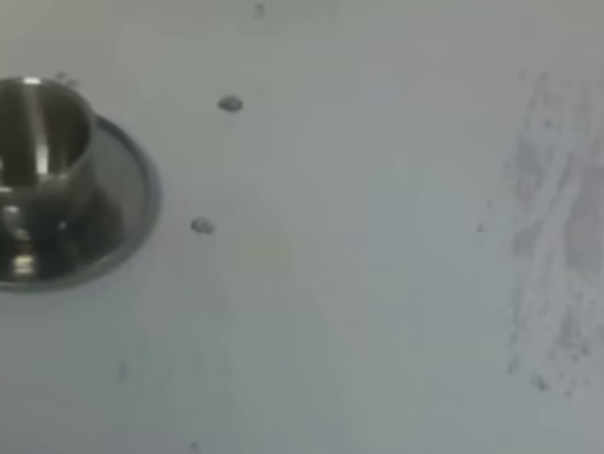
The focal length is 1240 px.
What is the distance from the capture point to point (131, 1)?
566 mm

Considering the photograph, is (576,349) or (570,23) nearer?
(576,349)

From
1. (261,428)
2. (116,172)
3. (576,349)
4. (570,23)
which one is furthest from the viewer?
(570,23)

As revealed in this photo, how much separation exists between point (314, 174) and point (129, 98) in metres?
0.087

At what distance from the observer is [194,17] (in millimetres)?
560

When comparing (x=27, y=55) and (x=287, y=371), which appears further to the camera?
(x=27, y=55)

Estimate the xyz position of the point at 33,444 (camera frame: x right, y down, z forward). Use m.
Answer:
(-0.090, 0.073, 0.408)

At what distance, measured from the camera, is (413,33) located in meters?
0.558

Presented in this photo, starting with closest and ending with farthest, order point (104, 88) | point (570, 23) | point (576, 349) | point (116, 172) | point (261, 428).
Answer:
point (261, 428) < point (576, 349) < point (116, 172) < point (104, 88) < point (570, 23)

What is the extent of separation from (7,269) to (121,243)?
0.043 m

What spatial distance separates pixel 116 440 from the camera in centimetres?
41.0

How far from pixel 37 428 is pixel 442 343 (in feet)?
0.478

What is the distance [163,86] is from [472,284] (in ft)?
0.527

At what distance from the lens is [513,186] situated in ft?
1.636

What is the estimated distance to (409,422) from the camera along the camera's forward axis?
0.421 m

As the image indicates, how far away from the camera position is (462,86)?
53.6 cm

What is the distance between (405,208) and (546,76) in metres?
0.101

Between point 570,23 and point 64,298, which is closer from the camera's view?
point 64,298

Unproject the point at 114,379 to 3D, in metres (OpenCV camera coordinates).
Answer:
(-0.065, 0.053, 0.427)

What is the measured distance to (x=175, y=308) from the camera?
45.0 cm

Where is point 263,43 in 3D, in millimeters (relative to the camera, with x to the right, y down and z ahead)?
(-17, -80, 550)

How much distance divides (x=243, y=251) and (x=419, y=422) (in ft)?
0.321

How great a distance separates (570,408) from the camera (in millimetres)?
428
